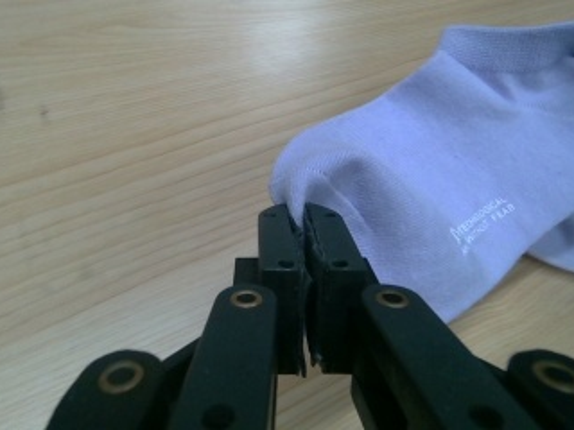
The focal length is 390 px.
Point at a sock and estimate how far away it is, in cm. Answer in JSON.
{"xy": [474, 172], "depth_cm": 16.2}
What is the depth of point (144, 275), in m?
0.171
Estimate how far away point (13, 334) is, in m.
0.153
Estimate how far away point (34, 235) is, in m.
0.175
